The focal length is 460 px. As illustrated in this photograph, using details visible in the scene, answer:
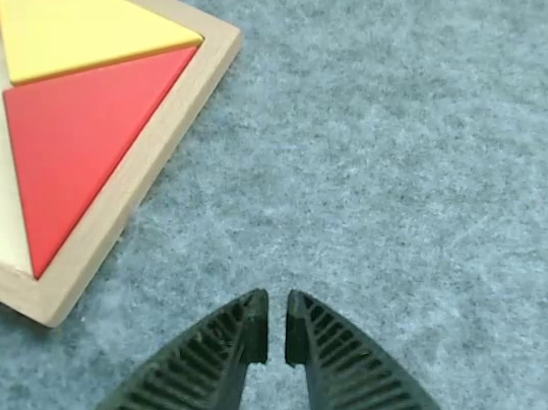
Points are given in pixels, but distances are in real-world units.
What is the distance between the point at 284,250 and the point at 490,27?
0.127 meters

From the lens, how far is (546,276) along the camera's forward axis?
0.499 feet

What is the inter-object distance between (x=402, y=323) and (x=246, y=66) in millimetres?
110

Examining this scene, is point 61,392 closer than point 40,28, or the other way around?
point 61,392

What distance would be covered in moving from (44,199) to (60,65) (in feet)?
0.163

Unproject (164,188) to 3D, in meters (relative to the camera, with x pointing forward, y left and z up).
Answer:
(0.162, 0.038, 0.006)

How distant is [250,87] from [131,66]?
0.139 ft

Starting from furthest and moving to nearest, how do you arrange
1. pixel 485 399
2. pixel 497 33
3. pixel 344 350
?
pixel 497 33, pixel 485 399, pixel 344 350

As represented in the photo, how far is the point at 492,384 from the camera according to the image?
0.463 feet

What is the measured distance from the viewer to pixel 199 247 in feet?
0.509

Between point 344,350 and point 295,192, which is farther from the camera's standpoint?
point 295,192

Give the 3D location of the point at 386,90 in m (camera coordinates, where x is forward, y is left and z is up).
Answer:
(0.176, -0.044, 0.044)

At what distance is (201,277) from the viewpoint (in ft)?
0.498

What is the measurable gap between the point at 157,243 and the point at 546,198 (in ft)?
0.455

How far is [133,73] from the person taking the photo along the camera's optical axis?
0.165m

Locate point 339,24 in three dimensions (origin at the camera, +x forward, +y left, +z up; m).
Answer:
(0.186, -0.026, 0.073)

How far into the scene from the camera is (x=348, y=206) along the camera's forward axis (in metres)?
0.161

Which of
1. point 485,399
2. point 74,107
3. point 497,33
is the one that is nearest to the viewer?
point 485,399

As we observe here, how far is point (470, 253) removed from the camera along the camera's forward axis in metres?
0.155

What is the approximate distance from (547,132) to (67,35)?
0.181m

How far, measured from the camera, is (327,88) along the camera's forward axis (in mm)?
176

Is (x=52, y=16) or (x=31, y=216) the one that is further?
(x=52, y=16)

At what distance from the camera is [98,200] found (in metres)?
0.150
